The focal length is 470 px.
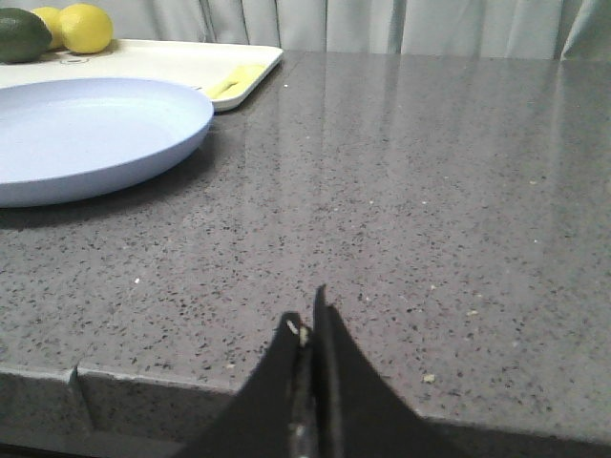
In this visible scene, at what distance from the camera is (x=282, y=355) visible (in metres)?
0.09

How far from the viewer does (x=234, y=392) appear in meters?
0.18

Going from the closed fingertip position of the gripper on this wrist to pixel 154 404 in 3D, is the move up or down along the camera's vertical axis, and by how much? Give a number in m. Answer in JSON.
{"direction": "down", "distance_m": 0.042}

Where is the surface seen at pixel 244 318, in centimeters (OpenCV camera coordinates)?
(-2.6, 4.6, 21.5)

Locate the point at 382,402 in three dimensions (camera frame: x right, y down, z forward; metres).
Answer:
(0.013, 0.029, 0.075)

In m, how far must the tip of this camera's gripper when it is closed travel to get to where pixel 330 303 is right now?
0.11

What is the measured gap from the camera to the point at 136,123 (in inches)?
16.55

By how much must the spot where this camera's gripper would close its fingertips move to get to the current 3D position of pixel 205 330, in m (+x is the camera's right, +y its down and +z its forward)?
(-0.046, 0.018, 0.091)

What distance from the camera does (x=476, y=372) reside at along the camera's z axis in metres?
0.19

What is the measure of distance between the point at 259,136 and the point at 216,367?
0.26 metres

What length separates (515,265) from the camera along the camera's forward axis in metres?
0.25

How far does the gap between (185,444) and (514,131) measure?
0.38 m

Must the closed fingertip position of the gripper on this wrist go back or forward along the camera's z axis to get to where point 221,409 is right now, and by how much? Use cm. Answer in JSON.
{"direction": "forward", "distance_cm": 6.8}

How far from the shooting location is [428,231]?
27.9 centimetres

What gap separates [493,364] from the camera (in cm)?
19.2

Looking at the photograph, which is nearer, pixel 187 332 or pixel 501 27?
pixel 187 332

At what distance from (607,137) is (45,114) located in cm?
50.0

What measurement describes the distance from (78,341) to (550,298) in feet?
0.71

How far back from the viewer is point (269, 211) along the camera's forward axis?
0.983 ft

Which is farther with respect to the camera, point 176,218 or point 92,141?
point 92,141

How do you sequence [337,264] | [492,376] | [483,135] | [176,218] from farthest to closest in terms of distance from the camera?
[483,135] > [176,218] > [337,264] > [492,376]

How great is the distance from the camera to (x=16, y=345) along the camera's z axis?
200mm

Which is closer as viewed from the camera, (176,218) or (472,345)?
(472,345)

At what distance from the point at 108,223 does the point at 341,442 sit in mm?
255

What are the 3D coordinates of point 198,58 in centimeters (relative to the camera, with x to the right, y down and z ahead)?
(-14.6, -22.3, 66.1)

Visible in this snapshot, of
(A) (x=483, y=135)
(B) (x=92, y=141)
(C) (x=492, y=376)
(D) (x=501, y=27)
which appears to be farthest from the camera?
(D) (x=501, y=27)
